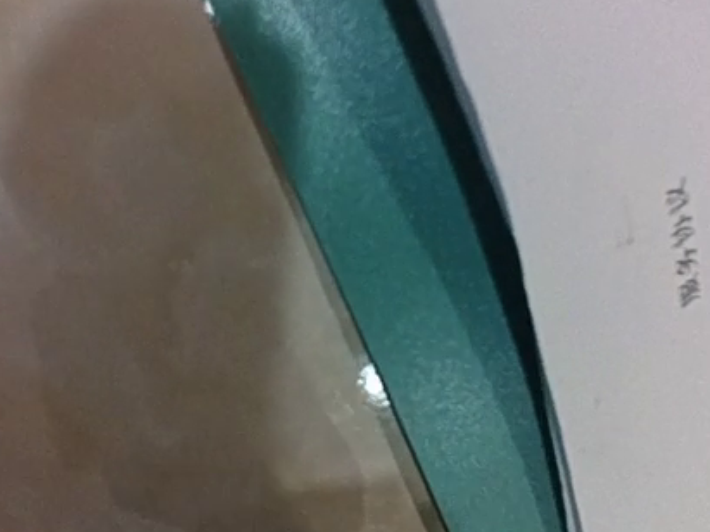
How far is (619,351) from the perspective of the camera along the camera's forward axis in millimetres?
100

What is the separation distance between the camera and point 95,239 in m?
0.074

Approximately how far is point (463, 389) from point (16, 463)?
7.6 centimetres

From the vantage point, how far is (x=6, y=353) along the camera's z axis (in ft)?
0.247

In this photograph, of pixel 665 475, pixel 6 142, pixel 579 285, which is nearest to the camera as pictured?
pixel 6 142

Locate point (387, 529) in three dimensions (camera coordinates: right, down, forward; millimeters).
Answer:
(7, 49, 103)

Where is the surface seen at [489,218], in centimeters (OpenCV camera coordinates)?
(2.1, -0.7, 9.0)

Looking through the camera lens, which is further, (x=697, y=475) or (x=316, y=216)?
(x=697, y=475)

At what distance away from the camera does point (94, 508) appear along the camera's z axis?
8.6cm

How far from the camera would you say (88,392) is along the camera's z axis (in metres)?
0.080

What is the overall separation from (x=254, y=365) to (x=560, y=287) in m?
0.050

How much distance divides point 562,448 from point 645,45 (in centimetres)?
7.4

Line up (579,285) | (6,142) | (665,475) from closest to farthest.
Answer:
1. (6,142)
2. (579,285)
3. (665,475)

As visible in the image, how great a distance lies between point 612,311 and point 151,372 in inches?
3.05

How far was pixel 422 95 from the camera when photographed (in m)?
0.081

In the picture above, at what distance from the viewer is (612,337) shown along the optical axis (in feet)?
0.325

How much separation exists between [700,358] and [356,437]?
74 mm

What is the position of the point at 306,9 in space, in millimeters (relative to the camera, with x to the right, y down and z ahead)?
(-6, -34, 73)

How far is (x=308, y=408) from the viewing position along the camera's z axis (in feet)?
0.297

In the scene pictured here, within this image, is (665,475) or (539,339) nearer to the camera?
(539,339)

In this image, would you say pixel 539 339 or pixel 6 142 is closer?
pixel 6 142

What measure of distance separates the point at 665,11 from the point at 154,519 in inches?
4.84

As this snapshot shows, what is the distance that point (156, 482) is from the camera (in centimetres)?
8.8
